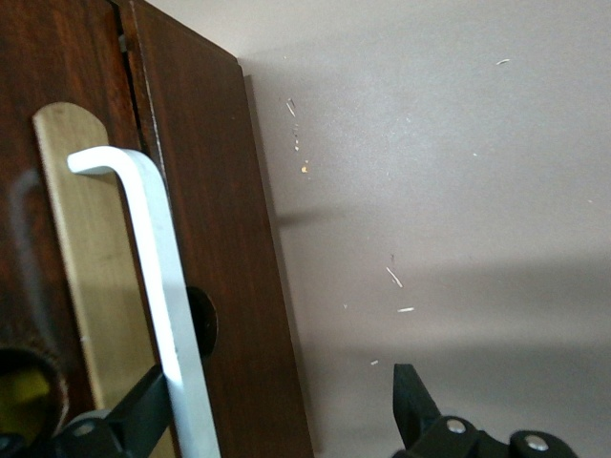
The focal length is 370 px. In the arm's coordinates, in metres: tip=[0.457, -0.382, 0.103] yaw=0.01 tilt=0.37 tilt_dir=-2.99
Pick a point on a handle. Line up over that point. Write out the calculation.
Handle: pixel (158, 277)
Spot straight below the gripper: (351, 297)
Gap right in the picture ≈ -0.030 m
Gap up in the picture ≈ 0.051 m
Picture right, in the arm's axes = (cos(yaw), sin(yaw)) = (cos(0.01), sin(0.01)) = (1.000, 0.010)
Picture up, in the arm's axes = (-sin(yaw), cos(yaw)) = (-0.010, 1.000)
Move = gap right · picture right + gap up · picture up = -0.030 · (1.000, 0.010) + 0.051 · (-0.010, 1.000) = (-0.031, 0.051) m
New position = tip + move = (0.457, -0.382) + (-0.031, 0.051) = (0.426, -0.331) m
Distance to move = √((-0.031)² + 0.051²) = 0.060 m
Lined up before the move (within 0.02 m)? 0.060 ≥ 0.02, so no
